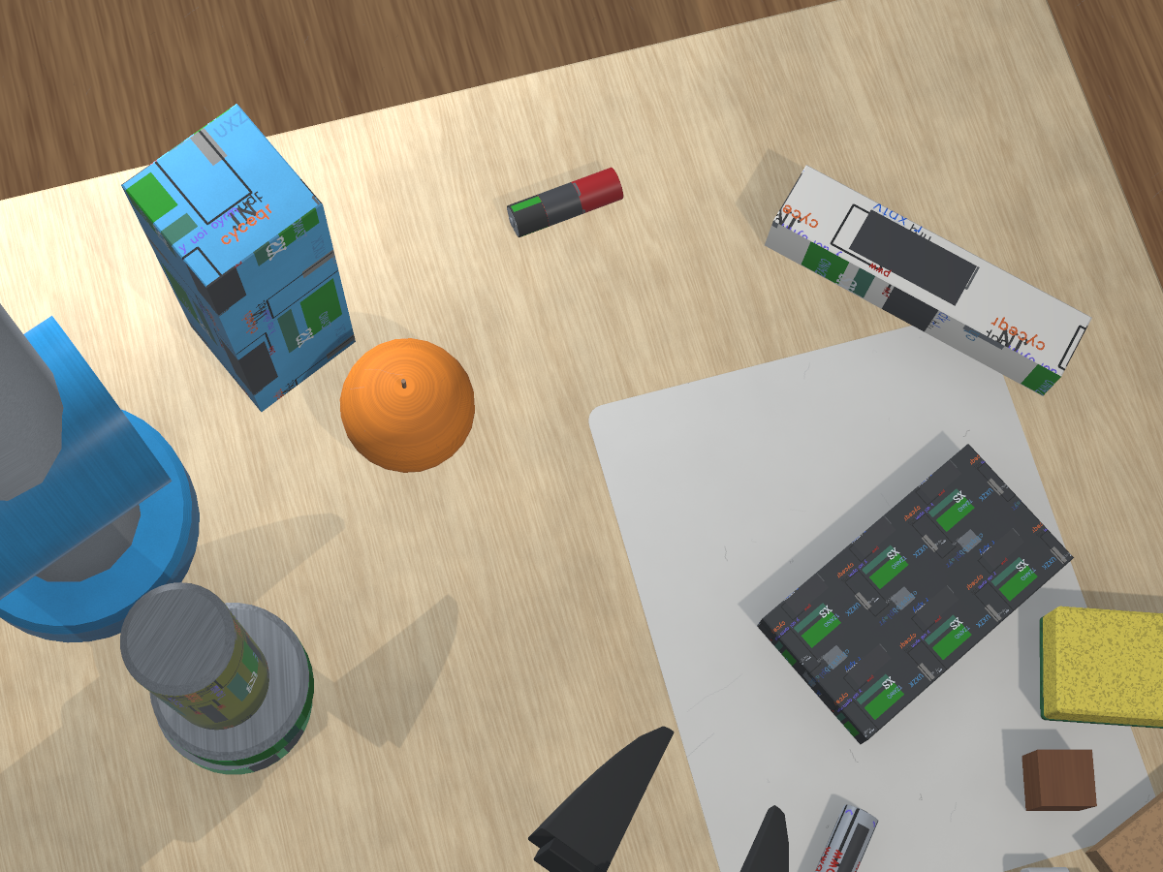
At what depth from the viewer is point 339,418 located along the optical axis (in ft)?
3.51

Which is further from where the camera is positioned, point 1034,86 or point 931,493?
point 1034,86

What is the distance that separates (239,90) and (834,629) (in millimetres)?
1113

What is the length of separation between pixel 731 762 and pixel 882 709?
3.58 inches

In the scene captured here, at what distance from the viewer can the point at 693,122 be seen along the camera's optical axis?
1134 millimetres

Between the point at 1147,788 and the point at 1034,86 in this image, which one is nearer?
the point at 1147,788

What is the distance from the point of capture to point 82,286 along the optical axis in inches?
42.74

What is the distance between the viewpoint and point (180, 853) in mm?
994

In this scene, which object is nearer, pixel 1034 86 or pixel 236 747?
pixel 236 747

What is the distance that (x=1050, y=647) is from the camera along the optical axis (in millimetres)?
1024

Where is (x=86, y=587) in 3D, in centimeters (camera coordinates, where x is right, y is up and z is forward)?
(-27.7, -8.5, 99.8)

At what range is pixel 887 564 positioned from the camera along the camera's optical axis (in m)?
1.03

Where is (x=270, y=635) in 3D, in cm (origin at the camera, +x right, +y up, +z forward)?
(-16.7, -10.7, 96.0)

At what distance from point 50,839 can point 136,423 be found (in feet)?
0.78

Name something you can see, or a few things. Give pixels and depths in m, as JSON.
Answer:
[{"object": "block", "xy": [1058, 780], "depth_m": 0.993}, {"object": "box", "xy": [914, 593], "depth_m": 1.027}]

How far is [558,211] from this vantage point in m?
1.09

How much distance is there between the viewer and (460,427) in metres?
1.02

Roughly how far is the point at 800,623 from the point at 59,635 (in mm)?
417
